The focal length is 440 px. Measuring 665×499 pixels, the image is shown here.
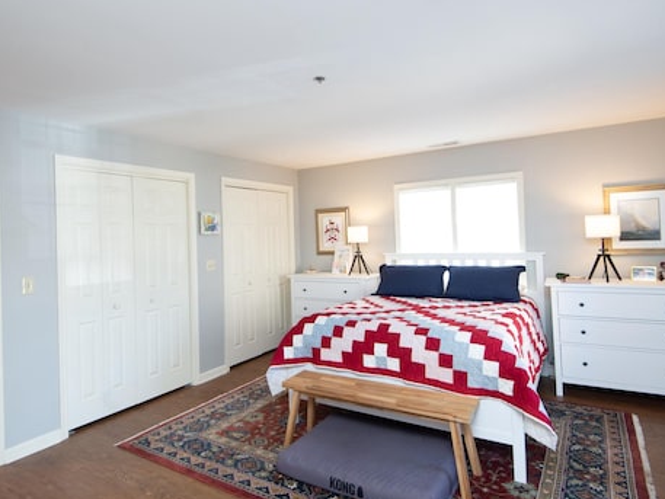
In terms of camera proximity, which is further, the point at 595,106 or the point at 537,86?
the point at 595,106

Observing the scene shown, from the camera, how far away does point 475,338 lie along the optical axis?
8.93 feet

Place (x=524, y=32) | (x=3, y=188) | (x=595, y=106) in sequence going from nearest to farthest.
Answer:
1. (x=524, y=32)
2. (x=3, y=188)
3. (x=595, y=106)

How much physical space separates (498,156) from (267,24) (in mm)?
3259

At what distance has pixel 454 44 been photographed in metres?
2.15

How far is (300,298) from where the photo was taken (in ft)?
16.7

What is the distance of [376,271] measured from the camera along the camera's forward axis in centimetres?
520

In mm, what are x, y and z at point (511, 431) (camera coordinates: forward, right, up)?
(2560, 986, -1009)

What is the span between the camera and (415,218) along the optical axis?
4938 mm

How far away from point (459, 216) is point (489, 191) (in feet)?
1.25

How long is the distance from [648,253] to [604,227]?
21.3 inches

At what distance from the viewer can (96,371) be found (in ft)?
10.9

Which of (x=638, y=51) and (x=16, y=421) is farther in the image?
(x=16, y=421)

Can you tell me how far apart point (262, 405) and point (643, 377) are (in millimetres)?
2948

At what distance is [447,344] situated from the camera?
274cm

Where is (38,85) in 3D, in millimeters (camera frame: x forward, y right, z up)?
(2348, -1672, 934)

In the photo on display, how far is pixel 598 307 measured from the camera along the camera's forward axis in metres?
3.68

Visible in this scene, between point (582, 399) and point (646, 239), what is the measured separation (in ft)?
4.86

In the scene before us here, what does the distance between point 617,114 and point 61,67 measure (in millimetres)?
3972

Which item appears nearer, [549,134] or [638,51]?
[638,51]

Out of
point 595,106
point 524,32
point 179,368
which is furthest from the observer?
point 179,368

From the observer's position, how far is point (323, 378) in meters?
2.88

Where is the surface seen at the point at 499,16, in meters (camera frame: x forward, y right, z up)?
(1.90, 0.71, 1.00)
